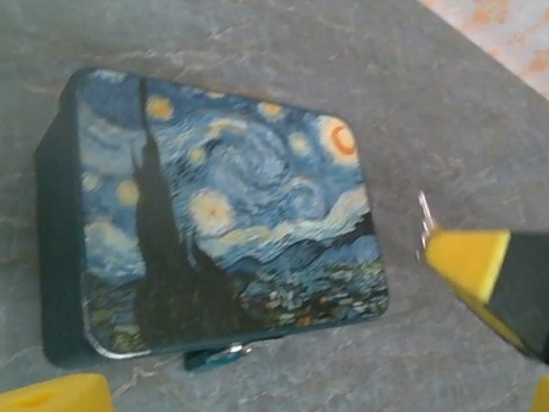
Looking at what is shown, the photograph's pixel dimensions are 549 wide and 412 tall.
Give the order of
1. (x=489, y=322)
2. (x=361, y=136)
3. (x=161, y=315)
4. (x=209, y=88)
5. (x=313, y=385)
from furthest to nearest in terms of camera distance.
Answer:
1. (x=361, y=136)
2. (x=209, y=88)
3. (x=313, y=385)
4. (x=489, y=322)
5. (x=161, y=315)

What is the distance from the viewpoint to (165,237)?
0.748ft

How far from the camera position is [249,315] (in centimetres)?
23.9

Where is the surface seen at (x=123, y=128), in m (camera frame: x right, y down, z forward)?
(-0.067, -0.034, 0.234)

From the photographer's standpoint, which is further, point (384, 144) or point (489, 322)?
point (384, 144)

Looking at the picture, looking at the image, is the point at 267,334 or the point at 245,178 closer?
the point at 267,334

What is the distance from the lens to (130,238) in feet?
0.72

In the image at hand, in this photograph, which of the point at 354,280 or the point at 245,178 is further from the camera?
the point at 354,280

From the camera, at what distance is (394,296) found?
0.41m

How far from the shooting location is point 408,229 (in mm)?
451

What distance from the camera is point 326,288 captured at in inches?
10.70

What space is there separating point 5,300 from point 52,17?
17.0 centimetres

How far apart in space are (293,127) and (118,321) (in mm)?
147

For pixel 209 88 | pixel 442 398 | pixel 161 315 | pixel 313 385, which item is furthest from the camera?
pixel 442 398

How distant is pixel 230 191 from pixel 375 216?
206 mm

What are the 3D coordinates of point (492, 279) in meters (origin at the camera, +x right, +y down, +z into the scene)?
(0.099, 0.033, 0.225)

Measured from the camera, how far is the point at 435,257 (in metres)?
0.25

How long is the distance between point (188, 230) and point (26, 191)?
0.10 meters

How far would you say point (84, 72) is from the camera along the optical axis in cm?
23.2

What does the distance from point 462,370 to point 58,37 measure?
0.40 m

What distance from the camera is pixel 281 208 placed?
0.27m

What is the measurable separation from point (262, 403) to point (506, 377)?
276mm

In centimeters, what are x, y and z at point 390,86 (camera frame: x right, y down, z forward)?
(11.6, -11.9, 50.9)
